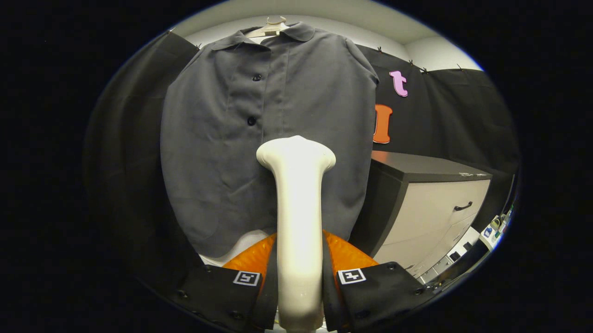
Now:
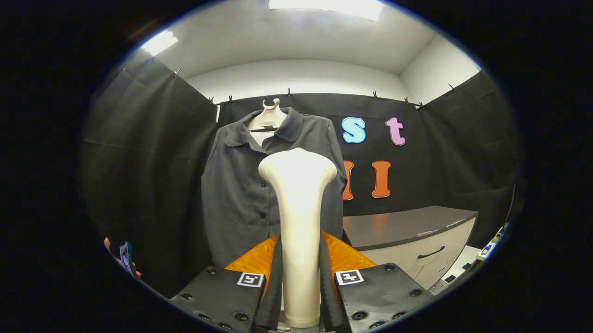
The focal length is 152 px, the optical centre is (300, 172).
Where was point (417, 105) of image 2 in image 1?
[421, 69]
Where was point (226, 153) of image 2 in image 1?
[209, 57]
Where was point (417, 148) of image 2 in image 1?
[419, 106]
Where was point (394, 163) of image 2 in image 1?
[396, 111]
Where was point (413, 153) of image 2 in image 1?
[415, 109]
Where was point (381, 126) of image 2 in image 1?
[384, 74]
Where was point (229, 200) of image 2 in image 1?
[201, 107]
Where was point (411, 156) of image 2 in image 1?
[412, 111]
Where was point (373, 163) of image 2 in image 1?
[375, 106]
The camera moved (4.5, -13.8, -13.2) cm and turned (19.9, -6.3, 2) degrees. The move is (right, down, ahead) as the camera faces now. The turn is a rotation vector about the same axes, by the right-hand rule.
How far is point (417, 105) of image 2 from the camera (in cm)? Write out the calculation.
Same point in image 1: (421, 69)
Lens distortion: too large to triangulate
Depth by eye ≈ 121.7 cm
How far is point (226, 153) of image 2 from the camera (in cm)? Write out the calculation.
Same point in image 1: (209, 57)
Lens distortion: too large to triangulate
Depth by eye ≈ 43.3 cm
